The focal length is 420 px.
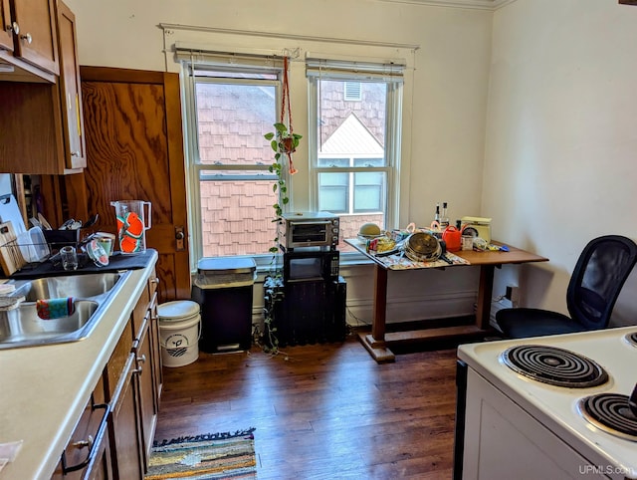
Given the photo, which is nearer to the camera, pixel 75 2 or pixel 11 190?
pixel 11 190

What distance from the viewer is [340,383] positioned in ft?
9.05

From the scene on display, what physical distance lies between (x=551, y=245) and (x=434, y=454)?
1821 mm

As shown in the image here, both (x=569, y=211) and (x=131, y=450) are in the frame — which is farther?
(x=569, y=211)

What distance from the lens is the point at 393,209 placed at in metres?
3.68

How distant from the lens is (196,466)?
2.01 m

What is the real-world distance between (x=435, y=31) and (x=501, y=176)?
132 centimetres

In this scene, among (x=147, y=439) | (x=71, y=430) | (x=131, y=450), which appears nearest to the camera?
(x=71, y=430)

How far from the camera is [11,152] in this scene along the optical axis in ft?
5.97

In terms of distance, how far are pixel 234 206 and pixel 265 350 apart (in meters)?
1.14

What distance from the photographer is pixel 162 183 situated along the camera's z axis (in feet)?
9.41

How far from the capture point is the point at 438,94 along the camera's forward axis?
3568 millimetres

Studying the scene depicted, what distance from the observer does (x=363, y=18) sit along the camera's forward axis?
10.8ft

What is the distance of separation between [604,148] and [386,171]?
1.56 metres

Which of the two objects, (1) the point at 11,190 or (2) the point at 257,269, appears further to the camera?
(2) the point at 257,269

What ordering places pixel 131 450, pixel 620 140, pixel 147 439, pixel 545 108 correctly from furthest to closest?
pixel 545 108
pixel 620 140
pixel 147 439
pixel 131 450

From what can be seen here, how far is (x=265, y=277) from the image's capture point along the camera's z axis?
3.43 meters

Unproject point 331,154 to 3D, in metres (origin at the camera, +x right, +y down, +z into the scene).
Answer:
(0.11, -0.71, 3.51)

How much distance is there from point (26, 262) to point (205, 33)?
6.44 ft

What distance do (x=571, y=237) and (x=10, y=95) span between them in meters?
3.30

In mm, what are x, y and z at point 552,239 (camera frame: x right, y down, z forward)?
(1708, -4, 3086)

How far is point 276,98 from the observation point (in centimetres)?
328

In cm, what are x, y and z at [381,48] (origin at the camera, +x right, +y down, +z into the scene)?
(51, -153, 339)
